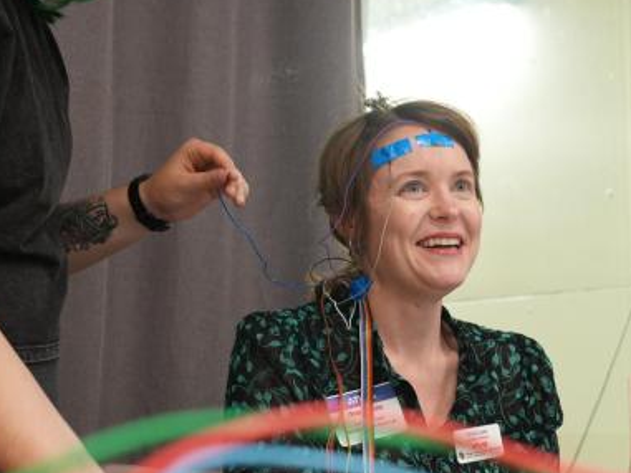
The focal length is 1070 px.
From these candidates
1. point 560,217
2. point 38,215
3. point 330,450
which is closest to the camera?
point 38,215

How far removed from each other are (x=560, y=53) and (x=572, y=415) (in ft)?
3.40

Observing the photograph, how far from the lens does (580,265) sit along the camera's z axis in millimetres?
3035

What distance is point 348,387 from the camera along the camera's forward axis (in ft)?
5.70

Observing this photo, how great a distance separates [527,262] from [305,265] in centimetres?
100

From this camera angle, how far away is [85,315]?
1807 mm

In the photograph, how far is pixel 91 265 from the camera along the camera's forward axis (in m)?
1.67

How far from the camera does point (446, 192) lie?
185 centimetres

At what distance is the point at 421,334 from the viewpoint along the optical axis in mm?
1864

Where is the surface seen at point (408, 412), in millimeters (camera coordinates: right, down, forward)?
(151, 286, 1746)

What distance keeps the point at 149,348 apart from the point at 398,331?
0.46 meters

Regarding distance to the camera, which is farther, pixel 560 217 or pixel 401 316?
pixel 560 217

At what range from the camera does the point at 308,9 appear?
2216mm

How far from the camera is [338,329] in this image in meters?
1.79

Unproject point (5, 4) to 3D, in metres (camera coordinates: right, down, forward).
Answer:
(-0.32, -0.24, 1.10)

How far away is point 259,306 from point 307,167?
299mm

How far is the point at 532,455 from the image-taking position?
178cm

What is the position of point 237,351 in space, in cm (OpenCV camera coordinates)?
(-13, 19, 174)

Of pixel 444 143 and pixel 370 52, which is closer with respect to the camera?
pixel 444 143

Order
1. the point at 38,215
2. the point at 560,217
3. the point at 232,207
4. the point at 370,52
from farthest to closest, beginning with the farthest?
the point at 560,217 → the point at 370,52 → the point at 232,207 → the point at 38,215

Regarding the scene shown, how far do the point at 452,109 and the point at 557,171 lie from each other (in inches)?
46.3

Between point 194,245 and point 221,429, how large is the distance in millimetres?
406
